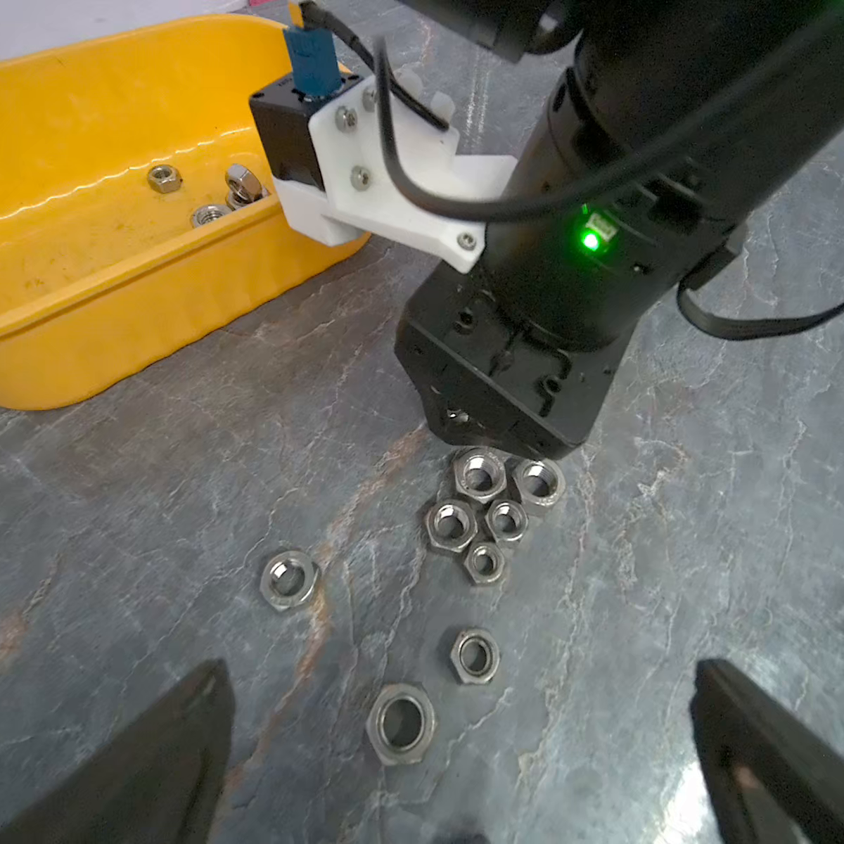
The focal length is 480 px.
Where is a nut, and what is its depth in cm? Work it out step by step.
Pixel: (401, 722)
Endpoints: (366, 724), (435, 724)
Apparent size = 435 - 366 = 69 px
Real size ≈ 2.6 cm
Distance from the camera = focal length * real size / apparent size = 480 * 2.6 / 69 = 18.1 cm
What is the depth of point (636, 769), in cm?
18.0
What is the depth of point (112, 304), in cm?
19.3
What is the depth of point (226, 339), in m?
0.255
